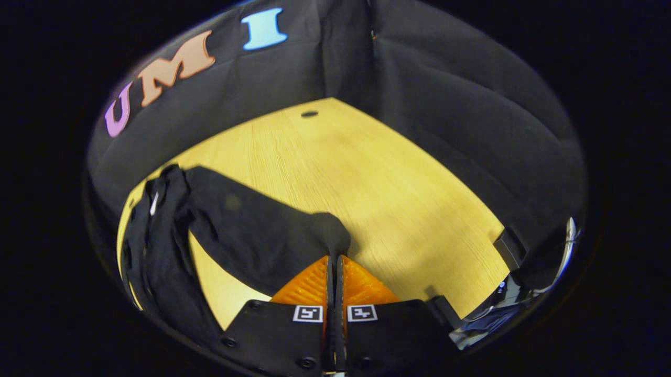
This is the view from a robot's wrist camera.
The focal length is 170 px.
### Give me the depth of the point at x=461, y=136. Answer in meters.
0.48 m.

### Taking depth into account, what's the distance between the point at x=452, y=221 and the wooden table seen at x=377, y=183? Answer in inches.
5 in.

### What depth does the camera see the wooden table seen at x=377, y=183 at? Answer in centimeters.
25 cm.

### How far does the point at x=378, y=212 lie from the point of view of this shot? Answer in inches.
9 in.

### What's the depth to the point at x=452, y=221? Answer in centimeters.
20 cm.

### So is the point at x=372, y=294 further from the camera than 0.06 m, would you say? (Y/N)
Y.

